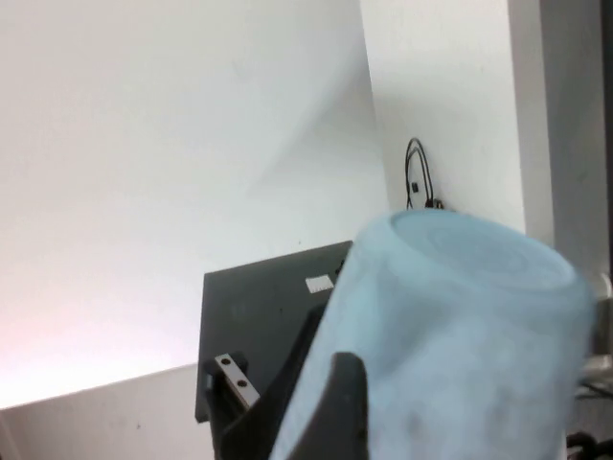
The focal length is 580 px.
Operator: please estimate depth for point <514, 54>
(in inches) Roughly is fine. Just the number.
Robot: 22
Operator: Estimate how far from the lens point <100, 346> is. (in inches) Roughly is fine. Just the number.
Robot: 48
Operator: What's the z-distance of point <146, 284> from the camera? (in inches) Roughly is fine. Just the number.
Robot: 46
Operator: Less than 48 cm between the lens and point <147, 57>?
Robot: no
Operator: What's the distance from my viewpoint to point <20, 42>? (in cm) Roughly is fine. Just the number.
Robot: 99
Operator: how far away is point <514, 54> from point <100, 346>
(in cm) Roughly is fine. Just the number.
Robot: 99
